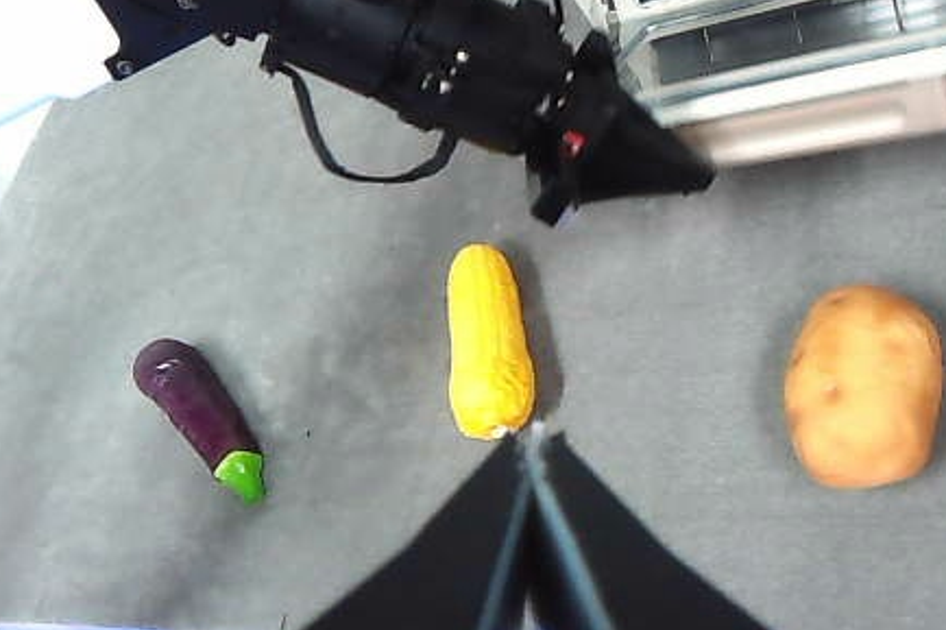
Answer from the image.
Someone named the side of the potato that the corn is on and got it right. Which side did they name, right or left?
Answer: left
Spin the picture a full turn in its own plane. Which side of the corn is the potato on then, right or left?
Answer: right
